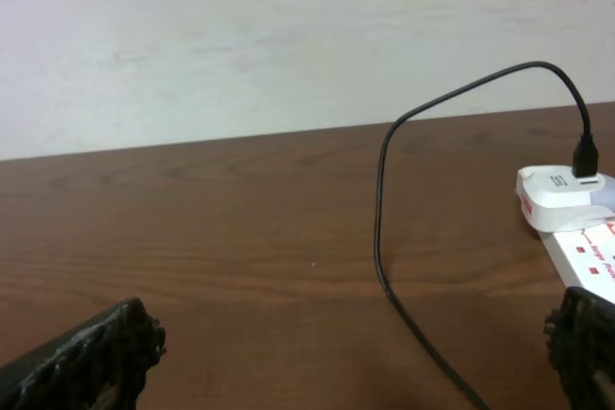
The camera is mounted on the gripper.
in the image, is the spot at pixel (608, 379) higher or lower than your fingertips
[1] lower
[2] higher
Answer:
[1] lower
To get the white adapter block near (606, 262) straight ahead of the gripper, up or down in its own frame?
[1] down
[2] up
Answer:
[1] down
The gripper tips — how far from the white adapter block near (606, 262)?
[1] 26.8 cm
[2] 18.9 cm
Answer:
[1] 26.8 cm
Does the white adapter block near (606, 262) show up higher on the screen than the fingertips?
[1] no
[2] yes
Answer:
[2] yes
